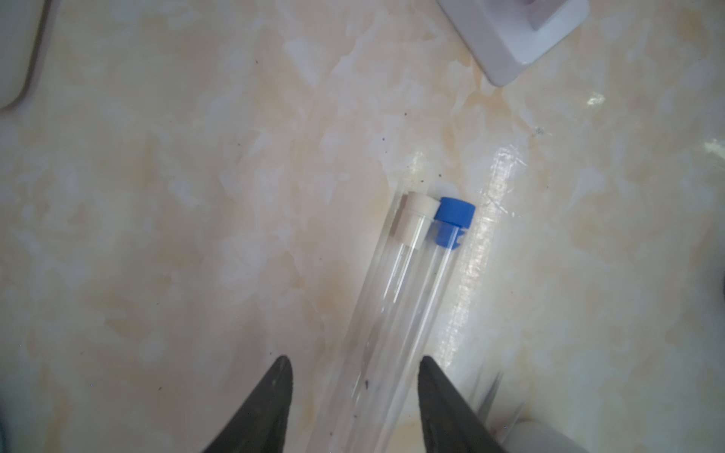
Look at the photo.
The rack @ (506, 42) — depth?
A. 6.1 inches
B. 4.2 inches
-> B
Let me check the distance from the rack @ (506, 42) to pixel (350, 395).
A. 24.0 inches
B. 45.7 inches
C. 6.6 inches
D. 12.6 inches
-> C
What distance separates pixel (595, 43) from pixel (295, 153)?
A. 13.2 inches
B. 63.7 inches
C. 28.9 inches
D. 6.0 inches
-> D
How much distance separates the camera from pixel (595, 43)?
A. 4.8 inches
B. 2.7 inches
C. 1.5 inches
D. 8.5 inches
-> A
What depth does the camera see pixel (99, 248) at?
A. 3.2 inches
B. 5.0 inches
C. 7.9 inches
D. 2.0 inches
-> B
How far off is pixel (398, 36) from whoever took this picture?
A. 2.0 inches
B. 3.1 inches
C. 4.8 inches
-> C
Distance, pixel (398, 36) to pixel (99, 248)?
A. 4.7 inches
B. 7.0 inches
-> B
